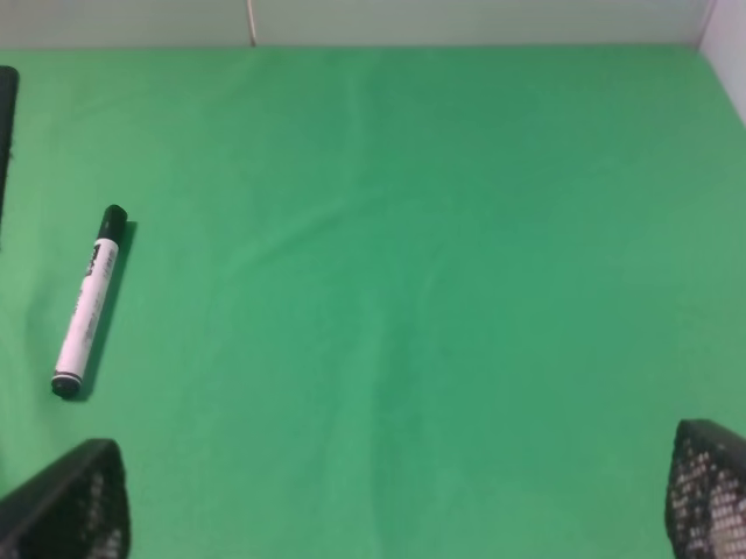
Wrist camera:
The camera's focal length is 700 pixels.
Query: right shift needed to reach the pen located at x=89, y=301? Write 1 for yes and 0 for no.
Result: 0
Query: find the forward offset of the pen located at x=89, y=301 from the fingertips along the gripper's axis
Result: Approx. 302 mm
